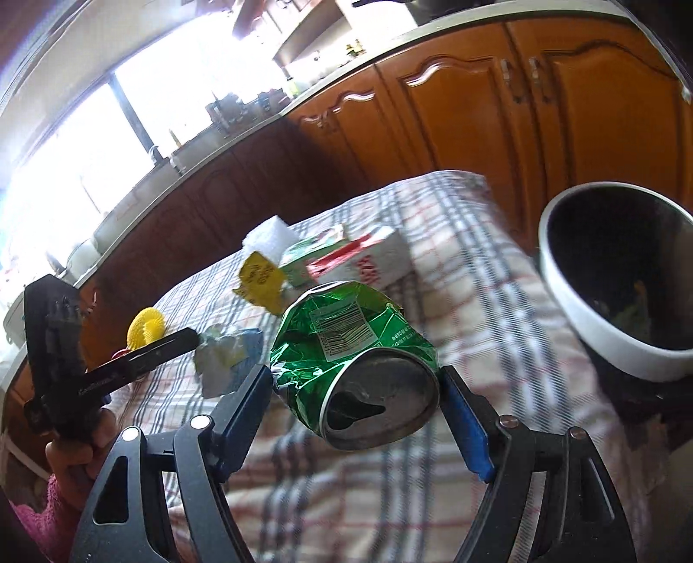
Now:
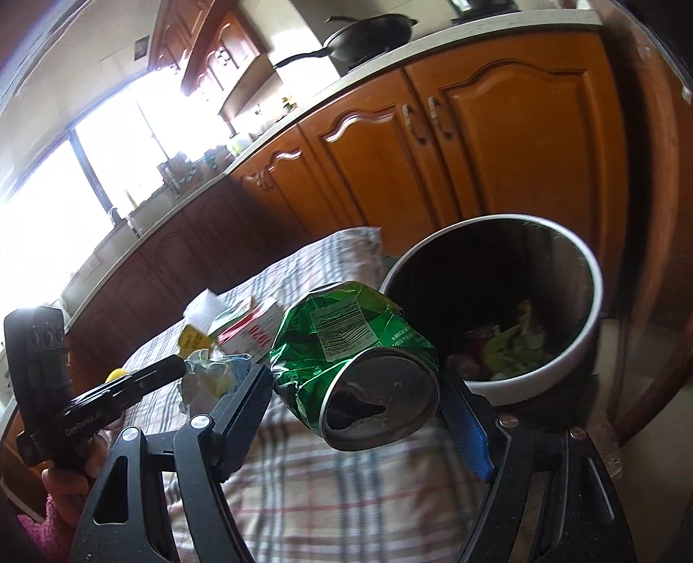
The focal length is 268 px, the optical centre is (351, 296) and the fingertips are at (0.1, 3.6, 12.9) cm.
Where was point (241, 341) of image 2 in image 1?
[344, 273]
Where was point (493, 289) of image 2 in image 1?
[613, 261]
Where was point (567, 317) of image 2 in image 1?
[684, 308]
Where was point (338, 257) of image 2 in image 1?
[456, 194]
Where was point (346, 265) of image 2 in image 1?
[470, 202]
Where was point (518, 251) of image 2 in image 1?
[643, 227]
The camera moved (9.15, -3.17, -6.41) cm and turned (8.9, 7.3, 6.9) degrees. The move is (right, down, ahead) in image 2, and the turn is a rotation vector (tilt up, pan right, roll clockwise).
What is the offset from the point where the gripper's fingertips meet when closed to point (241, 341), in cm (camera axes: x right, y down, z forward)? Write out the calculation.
In image 1: (344, 273)
Lens distortion: too large to triangulate
Estimated depth ≈ 28.2 cm
Right of the camera ≈ -12.5 cm
Down from the camera ≈ 5.1 cm
Offset = (right, down, depth) − fingertips = (-12.5, 5.1, 28.2) − (0.1, 3.6, 12.9) = (-12.6, 1.5, 15.3) cm
Would the fingertips close on that exact spot? no
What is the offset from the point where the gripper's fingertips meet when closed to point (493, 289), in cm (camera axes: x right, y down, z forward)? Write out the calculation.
In image 1: (613, 261)
Lens distortion: too large to triangulate
Estimated depth ≈ 29.6 cm
Right of the camera ≈ 17.3 cm
Down from the camera ≈ -0.9 cm
Offset = (right, down, depth) − fingertips = (17.3, -0.9, 29.6) − (0.1, 3.6, 12.9) = (17.2, -4.5, 16.7) cm
Would the fingertips close on that exact spot? no
